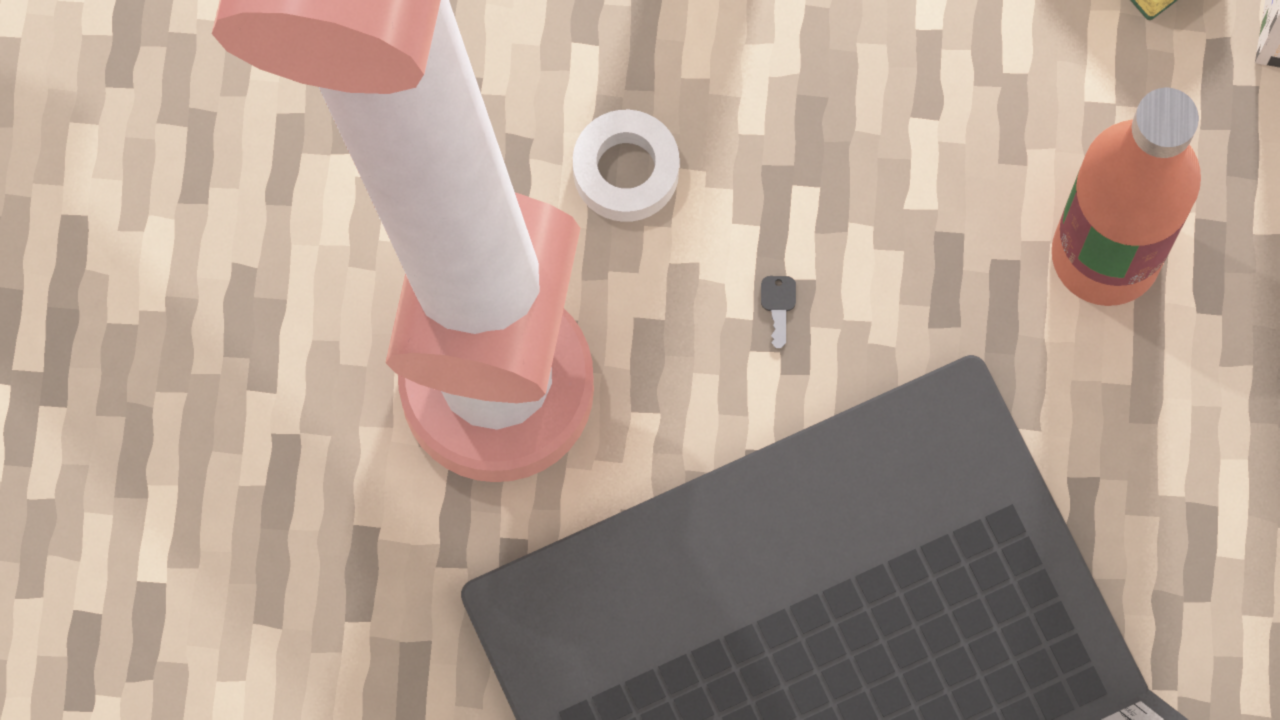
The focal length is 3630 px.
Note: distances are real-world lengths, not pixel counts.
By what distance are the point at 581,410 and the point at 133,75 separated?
31.7cm

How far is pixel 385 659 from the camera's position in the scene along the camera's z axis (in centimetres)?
190.6

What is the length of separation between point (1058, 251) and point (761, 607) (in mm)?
249

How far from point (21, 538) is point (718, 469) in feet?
1.22

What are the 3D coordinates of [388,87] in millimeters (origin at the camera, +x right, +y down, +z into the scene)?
(-93, -100, 1337)

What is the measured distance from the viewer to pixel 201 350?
1.95 m

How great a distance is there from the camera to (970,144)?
1.98 m

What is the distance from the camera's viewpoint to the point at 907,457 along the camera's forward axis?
1922mm

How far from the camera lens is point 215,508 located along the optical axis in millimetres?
1926

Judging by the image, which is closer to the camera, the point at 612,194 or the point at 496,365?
the point at 496,365

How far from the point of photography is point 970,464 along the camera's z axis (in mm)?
1921

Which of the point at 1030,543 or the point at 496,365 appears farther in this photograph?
the point at 1030,543

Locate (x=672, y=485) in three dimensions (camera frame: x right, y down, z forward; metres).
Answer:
(0.017, 0.067, 1.930)

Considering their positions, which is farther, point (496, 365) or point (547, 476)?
point (547, 476)

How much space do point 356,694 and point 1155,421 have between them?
448mm

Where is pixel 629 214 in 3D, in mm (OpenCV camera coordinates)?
(-6, -78, 1954)

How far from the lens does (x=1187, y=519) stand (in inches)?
75.81

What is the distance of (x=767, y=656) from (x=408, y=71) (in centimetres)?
65.2

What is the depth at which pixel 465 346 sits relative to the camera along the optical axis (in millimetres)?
1715

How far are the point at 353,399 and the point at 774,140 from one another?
0.883 ft

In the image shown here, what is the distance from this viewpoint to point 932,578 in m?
1.91
